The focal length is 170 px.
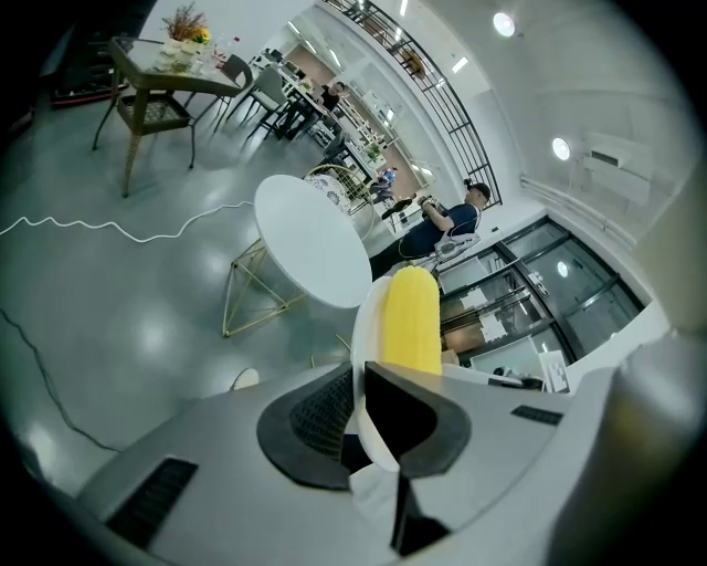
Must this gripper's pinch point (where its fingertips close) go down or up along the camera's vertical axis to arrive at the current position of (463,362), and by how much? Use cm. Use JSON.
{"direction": "down", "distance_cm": 167.1}

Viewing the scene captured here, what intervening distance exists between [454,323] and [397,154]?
197.24 inches

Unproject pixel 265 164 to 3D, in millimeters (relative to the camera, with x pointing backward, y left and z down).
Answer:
(-1505, 1009, -1325)

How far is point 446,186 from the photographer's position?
436.1 cm

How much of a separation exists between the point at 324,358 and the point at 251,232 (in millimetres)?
1041

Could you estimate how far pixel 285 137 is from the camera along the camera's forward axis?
2.127 metres

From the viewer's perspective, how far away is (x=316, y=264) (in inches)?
17.74

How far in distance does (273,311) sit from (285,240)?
0.733m

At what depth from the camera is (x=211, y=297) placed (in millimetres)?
697

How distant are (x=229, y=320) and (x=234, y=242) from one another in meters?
0.510

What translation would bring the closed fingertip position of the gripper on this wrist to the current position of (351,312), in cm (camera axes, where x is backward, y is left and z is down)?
(-150.5, 4.7, 24.0)

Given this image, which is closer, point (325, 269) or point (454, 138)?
point (325, 269)

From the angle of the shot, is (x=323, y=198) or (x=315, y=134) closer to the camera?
(x=323, y=198)

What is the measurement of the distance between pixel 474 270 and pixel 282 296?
16.116 feet

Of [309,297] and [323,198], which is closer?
[323,198]

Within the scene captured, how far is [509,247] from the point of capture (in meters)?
3.716

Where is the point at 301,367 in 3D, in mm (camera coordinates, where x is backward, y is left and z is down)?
(-937, 338, 526)

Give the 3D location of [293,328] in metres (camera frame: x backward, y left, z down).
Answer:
(-1.021, 0.404, 0.301)

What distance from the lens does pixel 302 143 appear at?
8.313ft

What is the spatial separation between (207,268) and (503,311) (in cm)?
479.2

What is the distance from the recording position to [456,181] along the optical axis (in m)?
3.941

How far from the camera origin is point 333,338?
1.256 m

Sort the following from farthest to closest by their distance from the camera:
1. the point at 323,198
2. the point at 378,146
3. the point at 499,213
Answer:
the point at 499,213
the point at 378,146
the point at 323,198

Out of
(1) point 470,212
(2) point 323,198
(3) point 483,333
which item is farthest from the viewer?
(3) point 483,333

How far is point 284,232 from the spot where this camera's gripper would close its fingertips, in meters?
0.379

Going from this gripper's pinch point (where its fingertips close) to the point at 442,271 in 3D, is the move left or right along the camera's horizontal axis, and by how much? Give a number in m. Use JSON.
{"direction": "right", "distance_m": 2.642}

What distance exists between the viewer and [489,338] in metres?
2.930
